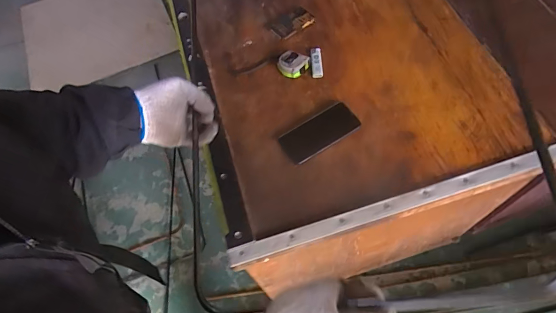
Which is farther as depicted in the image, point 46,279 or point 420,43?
point 420,43

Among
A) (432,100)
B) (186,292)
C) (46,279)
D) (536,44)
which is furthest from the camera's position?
(186,292)

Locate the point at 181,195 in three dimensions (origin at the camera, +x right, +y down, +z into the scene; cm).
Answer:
(-40.6, 16.4, 153.3)

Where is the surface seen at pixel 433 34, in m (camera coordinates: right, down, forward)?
(0.359, -0.283, 0.846)

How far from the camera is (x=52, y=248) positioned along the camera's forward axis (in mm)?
259

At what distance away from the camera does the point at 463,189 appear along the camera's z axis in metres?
0.648

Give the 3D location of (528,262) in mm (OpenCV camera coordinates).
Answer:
(902, 384, 1321)

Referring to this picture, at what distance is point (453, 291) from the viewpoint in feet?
4.209

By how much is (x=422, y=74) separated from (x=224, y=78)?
0.437 m

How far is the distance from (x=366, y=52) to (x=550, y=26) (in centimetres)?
45.4

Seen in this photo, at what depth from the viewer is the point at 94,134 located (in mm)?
472

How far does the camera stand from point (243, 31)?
89.8cm

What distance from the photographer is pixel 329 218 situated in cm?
64.3

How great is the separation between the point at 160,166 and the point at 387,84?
112.5 centimetres

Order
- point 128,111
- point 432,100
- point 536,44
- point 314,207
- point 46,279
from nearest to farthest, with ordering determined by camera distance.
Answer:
1. point 46,279
2. point 128,111
3. point 314,207
4. point 432,100
5. point 536,44

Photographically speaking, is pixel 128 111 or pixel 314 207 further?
pixel 314 207

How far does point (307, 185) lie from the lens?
685 mm

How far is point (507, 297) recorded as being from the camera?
122.9 centimetres

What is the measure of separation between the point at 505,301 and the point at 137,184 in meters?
1.460

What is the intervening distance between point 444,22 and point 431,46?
0.090 m

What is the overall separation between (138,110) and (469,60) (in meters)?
0.694

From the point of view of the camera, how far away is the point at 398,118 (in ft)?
2.404
